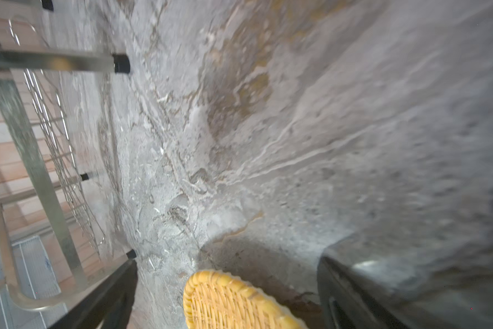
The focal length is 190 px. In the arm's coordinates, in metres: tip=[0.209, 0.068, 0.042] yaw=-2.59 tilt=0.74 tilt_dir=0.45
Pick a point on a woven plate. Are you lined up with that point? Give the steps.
Woven plate: pixel (224, 304)
Going straight down, the gripper lands at: (260, 232)
Error right in the picture ≈ -0.009 m
Error up in the picture ≈ -0.047 m
Picture right, in the arm's axes = (cos(yaw), sin(yaw)) = (cos(-2.59), sin(-2.59)) = (-0.852, -0.524)
Picture up, in the arm's axes = (-sin(yaw), cos(yaw)) = (0.524, -0.852)
Move = error right × picture right + error up × picture up = -0.009 × (-0.852, -0.524) + (-0.047) × (0.524, -0.852) = (-0.017, 0.045) m
New position = tip + move = (0.209, 0.068) + (-0.017, 0.045) = (0.192, 0.113) m
Distance to move = √((-0.017)² + 0.045²) = 0.048 m
Lined up (within 0.02 m)? 0.048 ≥ 0.02, so no
